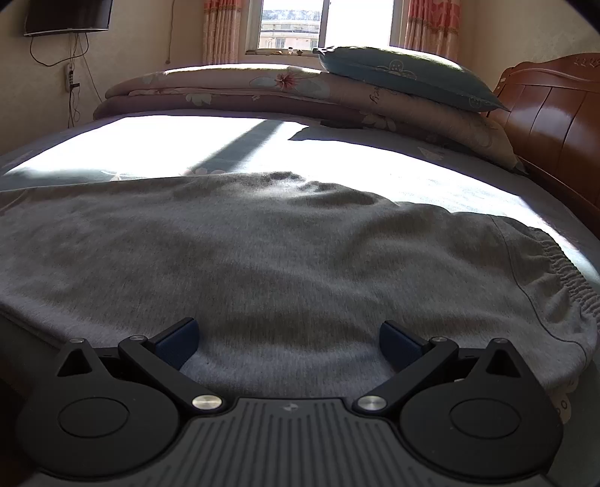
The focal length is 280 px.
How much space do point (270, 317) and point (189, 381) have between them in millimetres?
84

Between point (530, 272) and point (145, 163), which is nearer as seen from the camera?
point (530, 272)

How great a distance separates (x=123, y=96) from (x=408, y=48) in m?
2.084

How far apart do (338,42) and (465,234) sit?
262.2cm

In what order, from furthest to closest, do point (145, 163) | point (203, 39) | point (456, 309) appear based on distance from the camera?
point (203, 39)
point (145, 163)
point (456, 309)

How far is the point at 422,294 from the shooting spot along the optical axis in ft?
0.542

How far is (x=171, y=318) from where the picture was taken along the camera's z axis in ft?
0.472

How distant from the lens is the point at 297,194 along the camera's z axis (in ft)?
0.914

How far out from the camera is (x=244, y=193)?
0.917 ft

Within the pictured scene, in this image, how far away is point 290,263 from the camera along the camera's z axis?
184 millimetres

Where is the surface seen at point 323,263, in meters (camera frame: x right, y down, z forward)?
(0.022, 0.004, 0.189)

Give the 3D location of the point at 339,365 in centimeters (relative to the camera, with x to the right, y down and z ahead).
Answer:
(2.2, 5.0, 12.2)

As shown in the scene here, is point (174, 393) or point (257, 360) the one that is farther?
point (257, 360)

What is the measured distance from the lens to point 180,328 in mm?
111

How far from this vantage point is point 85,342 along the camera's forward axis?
7.1 cm

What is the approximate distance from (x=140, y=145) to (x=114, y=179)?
19.8 cm

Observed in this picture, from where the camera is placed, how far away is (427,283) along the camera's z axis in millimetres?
174

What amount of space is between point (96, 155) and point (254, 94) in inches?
27.09

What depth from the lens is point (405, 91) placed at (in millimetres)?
771

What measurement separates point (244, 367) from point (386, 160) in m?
0.464

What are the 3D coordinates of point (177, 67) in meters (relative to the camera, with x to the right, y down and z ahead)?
(-1.079, -1.804, 2.038)

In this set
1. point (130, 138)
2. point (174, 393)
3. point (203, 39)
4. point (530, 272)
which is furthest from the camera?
point (203, 39)

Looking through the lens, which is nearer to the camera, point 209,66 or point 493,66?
point 209,66
